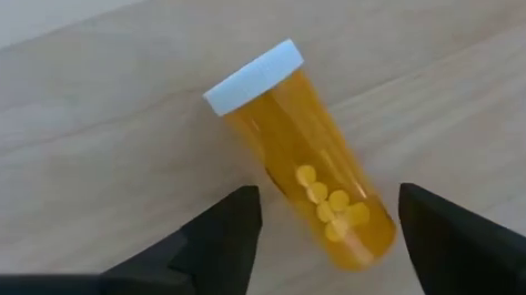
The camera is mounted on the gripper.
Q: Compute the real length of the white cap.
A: 1.0 inches
